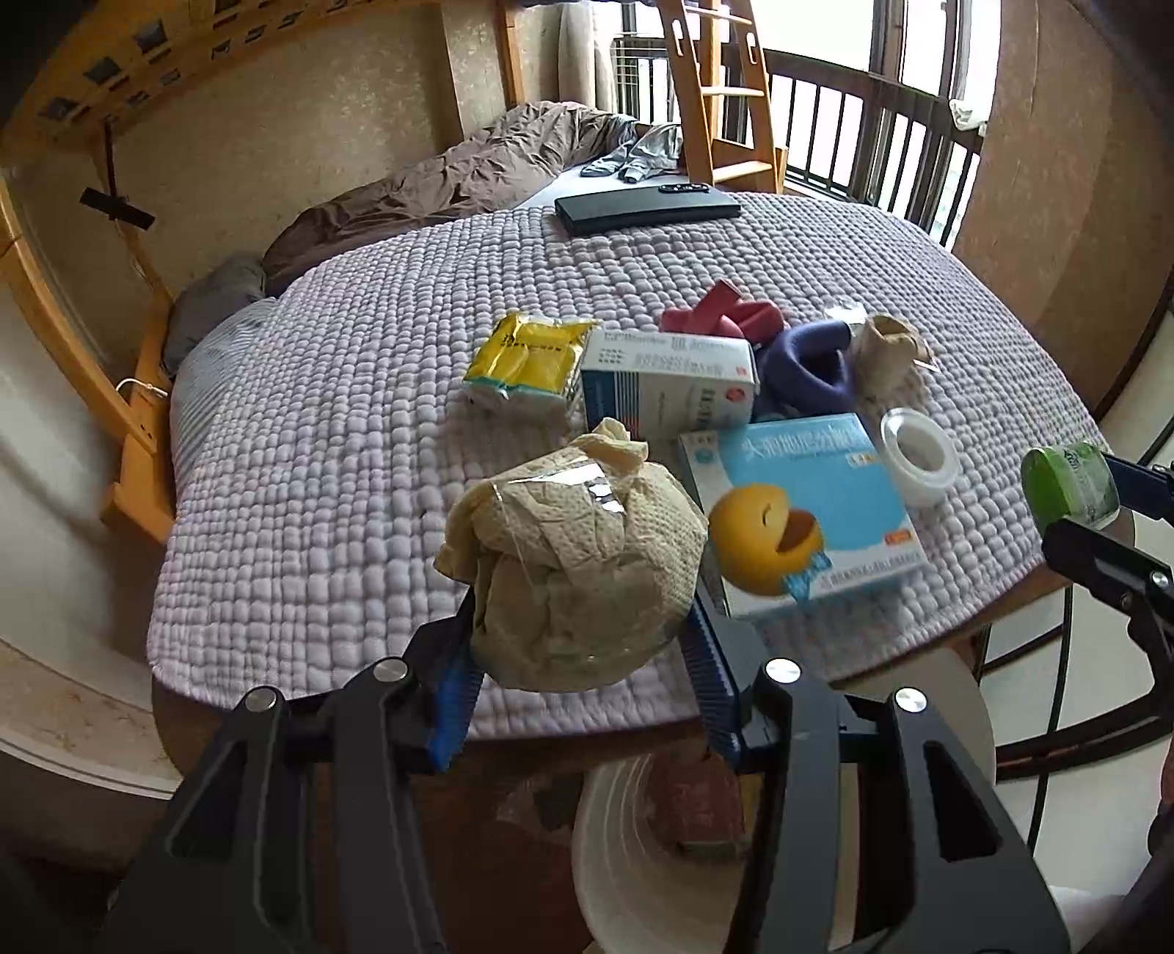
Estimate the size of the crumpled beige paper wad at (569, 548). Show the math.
True size ≈ 5.0 cm
Endpoints: (527, 462), (631, 673)
Size in pixels = √((631 - 527)² + (673 - 462)²) = 235 px
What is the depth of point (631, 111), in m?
2.031
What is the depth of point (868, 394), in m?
0.210
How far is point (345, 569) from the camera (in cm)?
17.7
